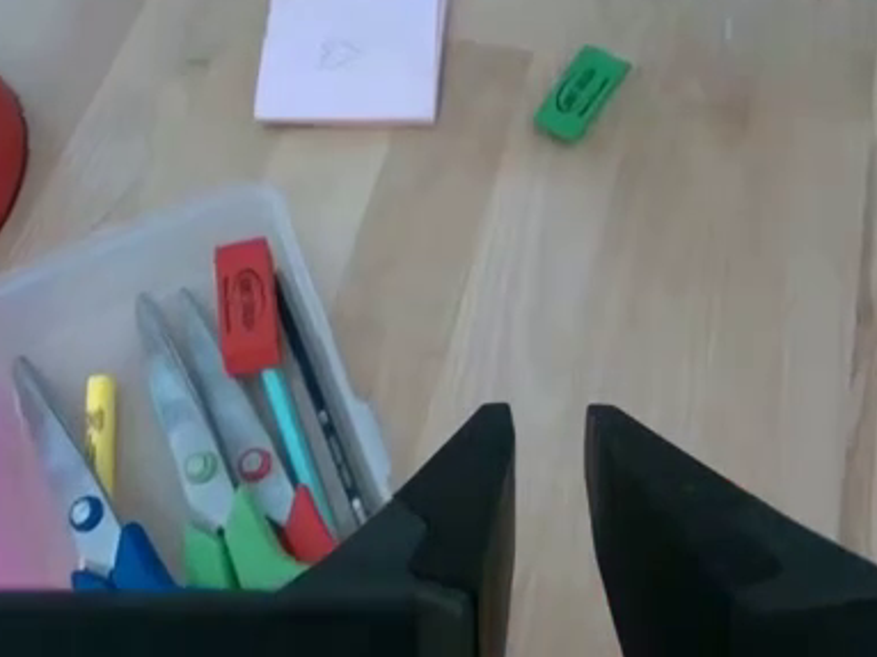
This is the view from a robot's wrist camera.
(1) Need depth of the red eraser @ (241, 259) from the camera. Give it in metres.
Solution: 0.269 metres
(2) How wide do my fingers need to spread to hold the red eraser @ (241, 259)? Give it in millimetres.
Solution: 21 millimetres
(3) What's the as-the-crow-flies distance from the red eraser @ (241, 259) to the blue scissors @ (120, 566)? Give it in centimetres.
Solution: 10.9 centimetres
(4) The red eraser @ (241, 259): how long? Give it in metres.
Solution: 0.048 metres
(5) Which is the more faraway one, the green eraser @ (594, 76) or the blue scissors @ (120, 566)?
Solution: the green eraser
